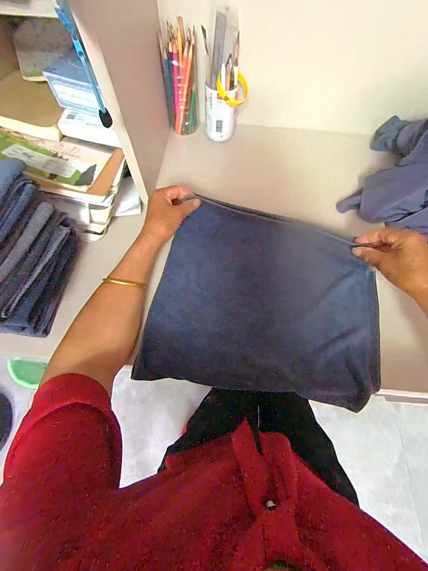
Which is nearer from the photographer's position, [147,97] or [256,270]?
[256,270]

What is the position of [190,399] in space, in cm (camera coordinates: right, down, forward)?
(-10.9, 52.1, 103.0)

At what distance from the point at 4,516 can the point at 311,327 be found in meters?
0.377

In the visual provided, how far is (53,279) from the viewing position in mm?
333

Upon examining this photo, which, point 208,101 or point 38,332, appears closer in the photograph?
point 38,332

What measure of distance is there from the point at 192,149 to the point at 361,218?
39.9 centimetres

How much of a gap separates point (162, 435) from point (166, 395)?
154mm

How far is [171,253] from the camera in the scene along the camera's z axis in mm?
401

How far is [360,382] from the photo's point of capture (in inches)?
12.60

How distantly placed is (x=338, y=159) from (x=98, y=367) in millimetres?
619

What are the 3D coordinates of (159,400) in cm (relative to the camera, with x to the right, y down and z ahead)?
(-24.6, 52.0, 101.9)

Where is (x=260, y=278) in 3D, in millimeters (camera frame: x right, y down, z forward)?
(81, -11, 392)

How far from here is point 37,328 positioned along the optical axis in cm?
32.2

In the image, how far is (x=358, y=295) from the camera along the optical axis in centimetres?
37.2

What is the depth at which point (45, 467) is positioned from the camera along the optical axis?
0.649ft

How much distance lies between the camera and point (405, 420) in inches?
39.80

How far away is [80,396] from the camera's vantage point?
248mm

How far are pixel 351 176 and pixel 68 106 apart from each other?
0.559m

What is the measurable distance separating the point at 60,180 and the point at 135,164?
116 millimetres

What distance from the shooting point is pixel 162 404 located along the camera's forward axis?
101.1cm

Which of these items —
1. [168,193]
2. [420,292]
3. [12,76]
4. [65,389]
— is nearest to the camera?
[65,389]

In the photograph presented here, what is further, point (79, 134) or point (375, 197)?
point (375, 197)

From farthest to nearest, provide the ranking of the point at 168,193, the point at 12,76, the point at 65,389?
the point at 12,76
the point at 168,193
the point at 65,389
